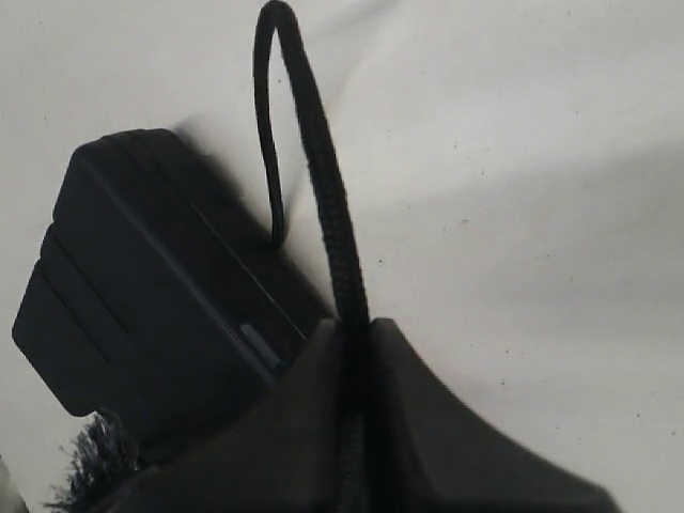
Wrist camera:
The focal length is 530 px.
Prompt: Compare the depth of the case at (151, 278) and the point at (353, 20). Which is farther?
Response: The case at (151, 278), by depth.

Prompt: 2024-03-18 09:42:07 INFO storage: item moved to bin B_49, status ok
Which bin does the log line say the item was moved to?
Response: The item was moved to bin B_49.

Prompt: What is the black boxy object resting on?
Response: The black boxy object is on a pale, speckled surface.

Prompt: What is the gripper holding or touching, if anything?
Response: a black braided cord

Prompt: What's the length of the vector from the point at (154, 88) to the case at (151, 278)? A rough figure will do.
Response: Around 4 inches, point to point.

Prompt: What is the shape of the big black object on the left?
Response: boxy, with angled corners

